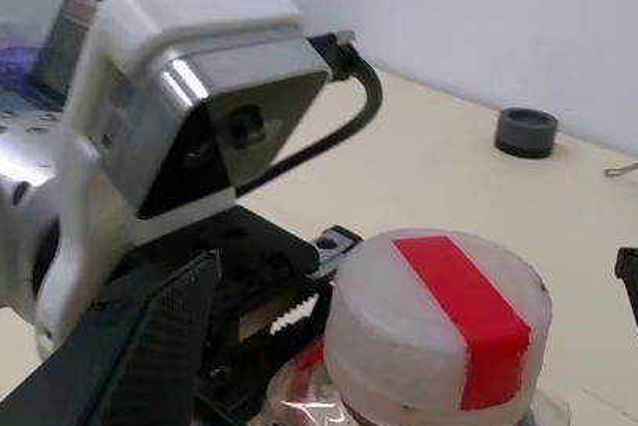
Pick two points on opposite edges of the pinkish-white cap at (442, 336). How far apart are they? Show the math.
Real span: about 3.7 cm
Endpoints: (329, 314), (542, 357)
Span in pixels = sqrt((542 - 329)^2 + (357 - 314)^2) = 217 px
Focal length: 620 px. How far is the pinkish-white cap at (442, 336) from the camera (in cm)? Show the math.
Depth = focal length * real span / span in pixels = 620 * 3.7 / 217 = 10.6 cm
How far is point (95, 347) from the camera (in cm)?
6.9
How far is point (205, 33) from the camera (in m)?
0.12
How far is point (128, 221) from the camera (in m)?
0.15
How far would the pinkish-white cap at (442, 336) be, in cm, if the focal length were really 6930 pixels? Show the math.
Depth = focal length * real span / span in pixels = 6930 * 3.7 / 217 = 118.2 cm
